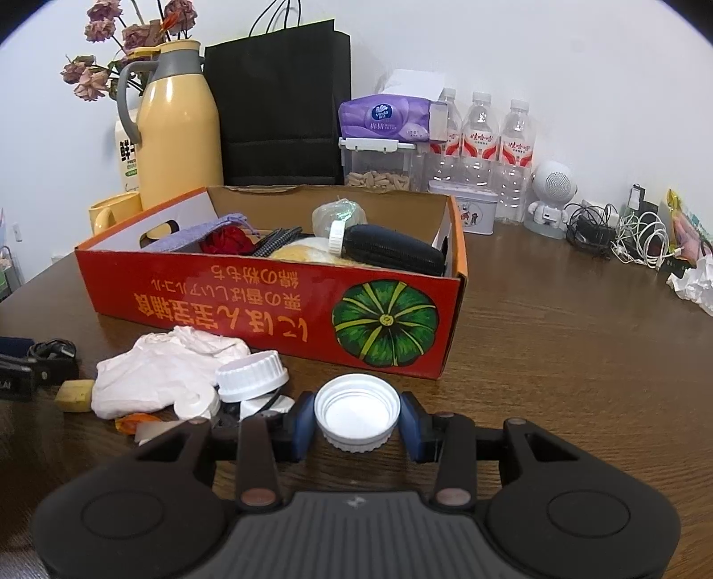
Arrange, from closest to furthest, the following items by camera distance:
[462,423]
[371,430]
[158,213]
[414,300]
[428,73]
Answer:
[462,423] < [371,430] < [414,300] < [158,213] < [428,73]

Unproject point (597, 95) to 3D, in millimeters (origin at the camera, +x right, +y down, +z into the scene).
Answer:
(445, -419, 380)

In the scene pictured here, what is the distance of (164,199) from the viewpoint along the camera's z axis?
40.1 cm

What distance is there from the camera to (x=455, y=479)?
63 millimetres

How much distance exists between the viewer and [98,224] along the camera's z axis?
1.146 feet

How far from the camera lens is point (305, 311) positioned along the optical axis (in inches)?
7.61

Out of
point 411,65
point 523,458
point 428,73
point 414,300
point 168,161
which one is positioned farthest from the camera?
point 411,65

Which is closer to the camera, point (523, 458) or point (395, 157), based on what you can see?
point (523, 458)

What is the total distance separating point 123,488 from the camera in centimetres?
4.9

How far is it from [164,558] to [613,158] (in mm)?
747

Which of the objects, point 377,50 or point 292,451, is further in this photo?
point 377,50

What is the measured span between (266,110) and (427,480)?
0.549m

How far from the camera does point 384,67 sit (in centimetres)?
46.0

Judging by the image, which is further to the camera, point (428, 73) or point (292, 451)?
point (428, 73)

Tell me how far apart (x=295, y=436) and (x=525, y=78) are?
0.643 m

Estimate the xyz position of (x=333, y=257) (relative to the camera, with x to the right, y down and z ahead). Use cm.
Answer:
(-1.6, -4.4, 22.3)

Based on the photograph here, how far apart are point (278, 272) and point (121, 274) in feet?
0.486

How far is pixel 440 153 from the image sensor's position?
483 mm

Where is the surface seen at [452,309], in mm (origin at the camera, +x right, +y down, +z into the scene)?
(51, -6, 172)

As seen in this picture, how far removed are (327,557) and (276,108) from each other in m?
0.564

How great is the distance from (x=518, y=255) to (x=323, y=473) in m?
0.380

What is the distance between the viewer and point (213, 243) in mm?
278

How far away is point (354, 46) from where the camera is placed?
0.444 metres
